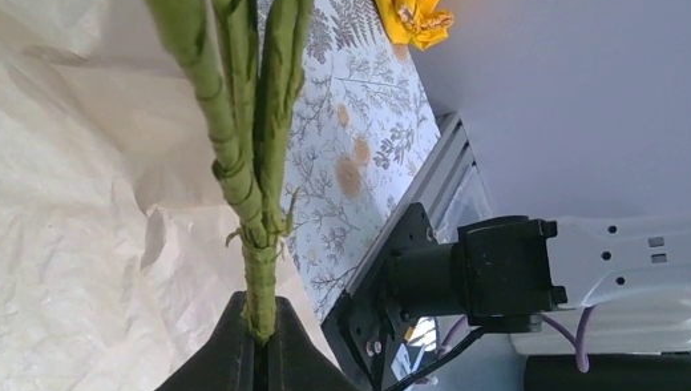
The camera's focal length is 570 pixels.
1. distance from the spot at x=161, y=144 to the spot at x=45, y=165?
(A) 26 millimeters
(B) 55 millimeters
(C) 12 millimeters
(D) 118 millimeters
B
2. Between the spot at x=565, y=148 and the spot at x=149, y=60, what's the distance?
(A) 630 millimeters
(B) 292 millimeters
A
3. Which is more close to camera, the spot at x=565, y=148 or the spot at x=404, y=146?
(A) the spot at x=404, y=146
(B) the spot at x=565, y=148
A
